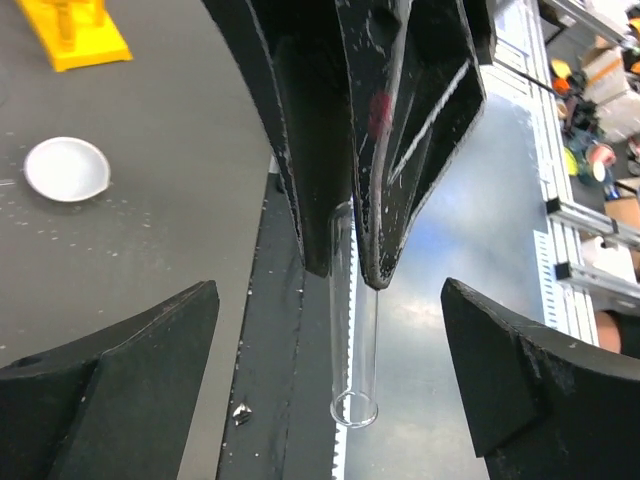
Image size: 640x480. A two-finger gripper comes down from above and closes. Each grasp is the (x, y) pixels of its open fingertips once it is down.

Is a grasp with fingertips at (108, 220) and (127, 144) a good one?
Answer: No

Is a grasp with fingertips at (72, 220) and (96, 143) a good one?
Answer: Yes

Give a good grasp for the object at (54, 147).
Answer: [[15, 184], [120, 171]]

